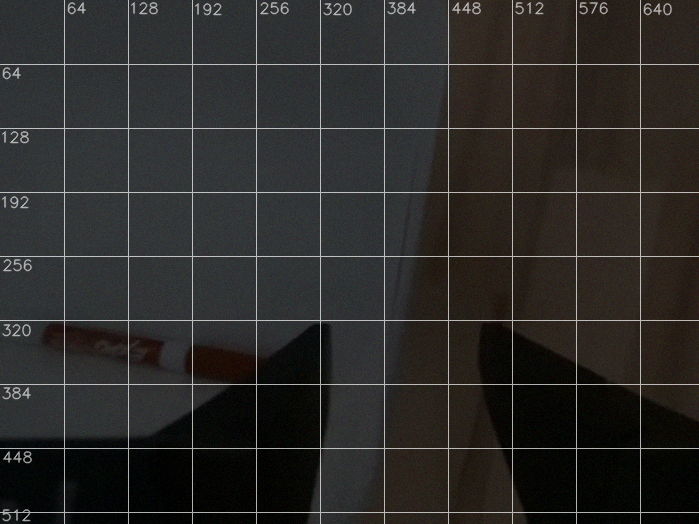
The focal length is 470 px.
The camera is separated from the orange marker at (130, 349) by 18.7 cm.
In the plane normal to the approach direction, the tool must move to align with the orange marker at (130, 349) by 10.5 cm left and 4.0 cm down.
